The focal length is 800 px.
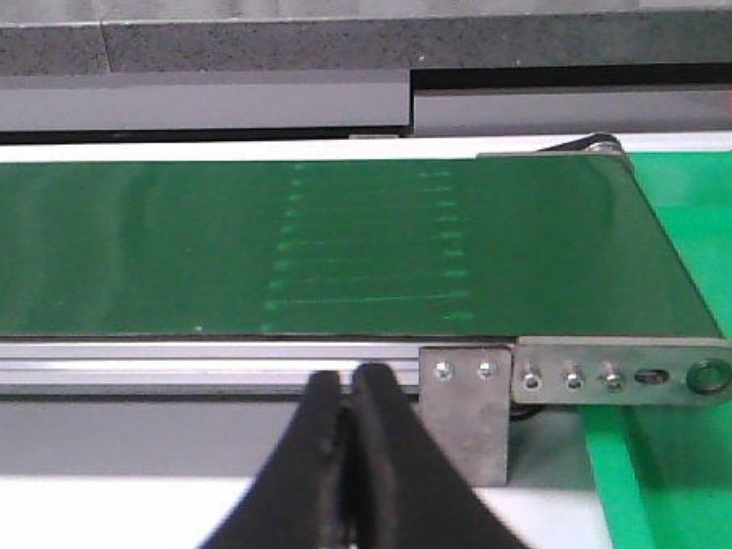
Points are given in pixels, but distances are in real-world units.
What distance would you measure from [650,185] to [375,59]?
0.206 metres

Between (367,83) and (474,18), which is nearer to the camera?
(474,18)

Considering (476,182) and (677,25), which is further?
(677,25)

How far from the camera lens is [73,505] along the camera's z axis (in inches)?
12.81

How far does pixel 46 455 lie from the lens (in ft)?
1.141

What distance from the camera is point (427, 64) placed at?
0.564 metres

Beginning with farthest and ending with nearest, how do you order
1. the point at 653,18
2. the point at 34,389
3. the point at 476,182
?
the point at 653,18, the point at 476,182, the point at 34,389

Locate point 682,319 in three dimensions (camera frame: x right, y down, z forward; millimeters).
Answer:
(115, 16, 298)

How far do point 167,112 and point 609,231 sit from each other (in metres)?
0.375

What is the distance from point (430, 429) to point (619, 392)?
0.070 meters

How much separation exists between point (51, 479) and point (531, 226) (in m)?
0.231

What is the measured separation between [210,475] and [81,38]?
1.185ft

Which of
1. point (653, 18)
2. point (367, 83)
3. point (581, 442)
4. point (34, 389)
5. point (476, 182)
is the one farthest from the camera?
point (367, 83)

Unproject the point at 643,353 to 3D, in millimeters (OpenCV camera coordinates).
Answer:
(97, 27, 288)

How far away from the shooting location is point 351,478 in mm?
92

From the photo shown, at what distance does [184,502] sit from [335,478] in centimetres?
26.0

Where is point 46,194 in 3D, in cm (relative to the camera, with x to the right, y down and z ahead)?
(-16.0, -4.0, 39.6)

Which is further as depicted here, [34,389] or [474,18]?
[474,18]

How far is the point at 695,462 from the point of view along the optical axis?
13.02 inches

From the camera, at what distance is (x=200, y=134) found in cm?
61.7

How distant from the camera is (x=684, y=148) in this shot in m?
0.577

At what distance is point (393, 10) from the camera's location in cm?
56.1

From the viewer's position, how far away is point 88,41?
1.832 feet
